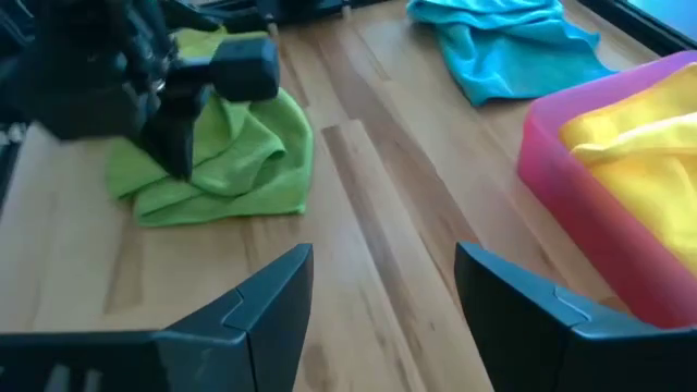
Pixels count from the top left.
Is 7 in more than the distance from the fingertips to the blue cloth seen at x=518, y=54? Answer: No.
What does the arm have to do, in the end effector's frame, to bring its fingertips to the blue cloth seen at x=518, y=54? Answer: 7.4 in to the right, 2.7 in up, 13.9 in forward.
